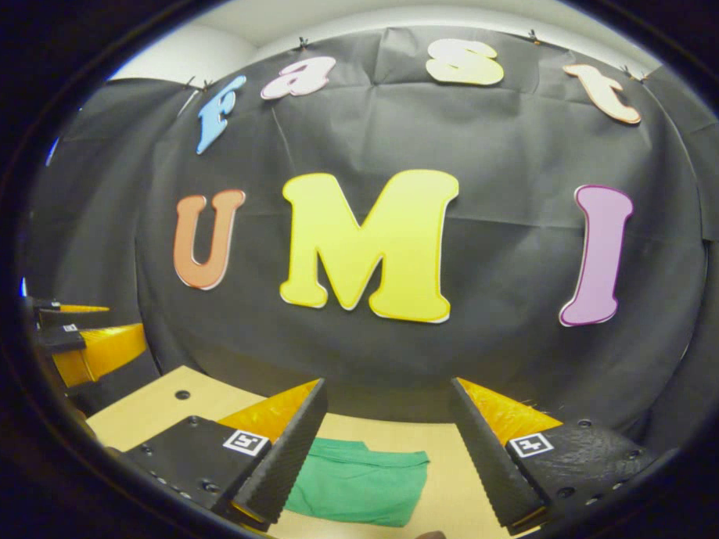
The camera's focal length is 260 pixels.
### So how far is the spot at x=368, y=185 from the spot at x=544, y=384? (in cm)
~61.2cm

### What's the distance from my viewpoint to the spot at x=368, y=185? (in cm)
~45.2cm

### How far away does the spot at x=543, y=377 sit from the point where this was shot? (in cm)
~37.8cm

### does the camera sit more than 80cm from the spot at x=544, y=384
no

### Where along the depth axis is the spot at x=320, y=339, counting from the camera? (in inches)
~19.0in

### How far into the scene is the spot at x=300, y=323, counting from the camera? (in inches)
~19.4in

